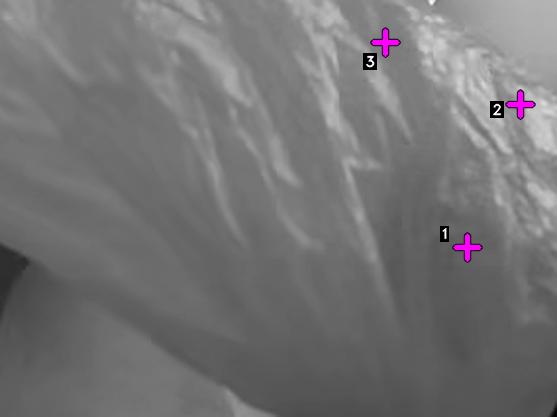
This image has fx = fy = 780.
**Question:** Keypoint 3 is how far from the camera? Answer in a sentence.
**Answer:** Keypoint 3 sits 8 centimeters from the camera.

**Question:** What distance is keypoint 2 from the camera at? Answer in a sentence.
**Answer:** Keypoint 2 appears at a camera distance of 7 centimeters.

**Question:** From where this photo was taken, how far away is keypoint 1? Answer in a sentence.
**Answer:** The estimated depth of keypoint 1 from the camera is 6 centimeters.

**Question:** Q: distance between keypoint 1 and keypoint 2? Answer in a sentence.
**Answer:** A string stretched from keypoint 1 to keypoint 2 would measure 2 centimeters.

